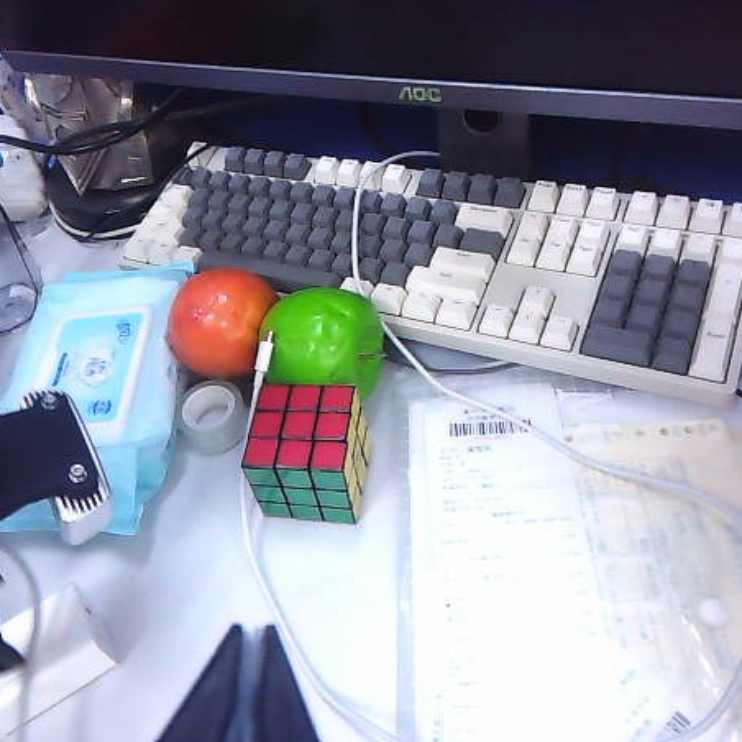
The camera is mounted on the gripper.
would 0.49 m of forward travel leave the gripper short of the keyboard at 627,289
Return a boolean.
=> False
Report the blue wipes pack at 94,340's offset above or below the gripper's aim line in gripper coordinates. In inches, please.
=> Down 7.3 in.
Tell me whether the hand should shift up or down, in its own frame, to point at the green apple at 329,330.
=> Down.
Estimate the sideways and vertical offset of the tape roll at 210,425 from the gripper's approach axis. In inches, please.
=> Left 2.7 in and down 8.4 in.
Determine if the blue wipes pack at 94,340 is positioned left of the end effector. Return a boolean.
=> True
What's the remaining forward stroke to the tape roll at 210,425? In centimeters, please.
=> 32.0 cm.
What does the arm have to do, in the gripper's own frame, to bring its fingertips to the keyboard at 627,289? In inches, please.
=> Right 7.4 in, down 5.0 in and forward 13.6 in.
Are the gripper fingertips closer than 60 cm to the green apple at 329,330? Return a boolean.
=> True
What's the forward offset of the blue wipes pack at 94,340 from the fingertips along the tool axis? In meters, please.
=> 0.376 m.
